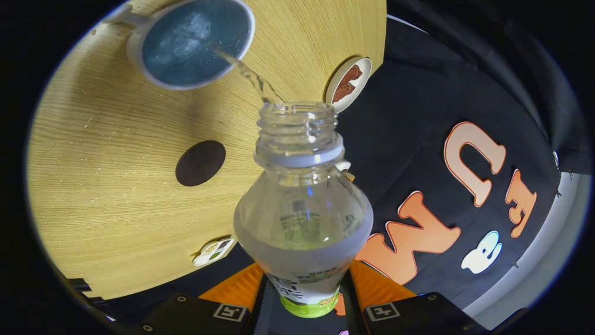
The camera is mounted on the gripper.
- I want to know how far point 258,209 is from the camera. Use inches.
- 3.1 inches
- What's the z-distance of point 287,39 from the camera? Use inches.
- 10.1 inches
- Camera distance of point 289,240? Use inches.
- 2.8 inches
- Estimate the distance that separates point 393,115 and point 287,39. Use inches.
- 20.4 inches
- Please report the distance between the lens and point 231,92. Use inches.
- 10.8 inches
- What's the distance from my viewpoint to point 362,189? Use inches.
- 24.3 inches
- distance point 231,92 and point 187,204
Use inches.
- 10.9 inches
